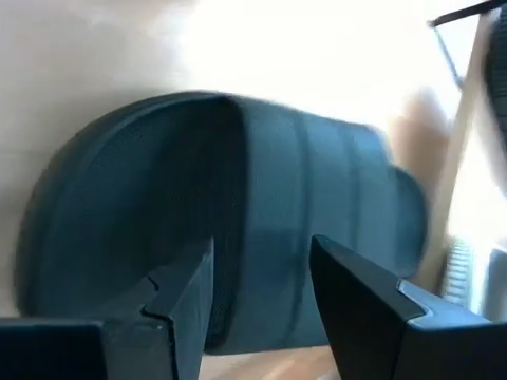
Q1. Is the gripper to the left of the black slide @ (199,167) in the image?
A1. no

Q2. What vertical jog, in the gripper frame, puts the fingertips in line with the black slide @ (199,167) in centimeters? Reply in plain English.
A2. About 2.3 cm up.

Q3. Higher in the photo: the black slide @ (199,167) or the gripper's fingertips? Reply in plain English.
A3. In the photo, the black slide @ (199,167) appears higher than the gripper's fingertips.

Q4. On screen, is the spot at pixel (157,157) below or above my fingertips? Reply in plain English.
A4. The spot at pixel (157,157) appears above the fingertips in the camera image.

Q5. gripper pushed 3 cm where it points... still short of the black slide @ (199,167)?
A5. no

